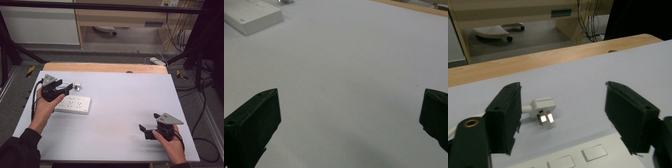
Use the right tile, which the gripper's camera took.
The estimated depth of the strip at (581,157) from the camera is 18.0 cm.
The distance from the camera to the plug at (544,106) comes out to 21.9 cm.
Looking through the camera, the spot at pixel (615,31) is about 143.3 cm away.
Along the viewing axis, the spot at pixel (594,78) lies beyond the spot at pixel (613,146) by 14.0 cm.
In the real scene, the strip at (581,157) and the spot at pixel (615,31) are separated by 145.6 cm, point to point.
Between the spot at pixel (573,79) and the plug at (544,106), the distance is 12.6 cm.
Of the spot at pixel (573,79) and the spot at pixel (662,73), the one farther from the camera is the spot at pixel (662,73).
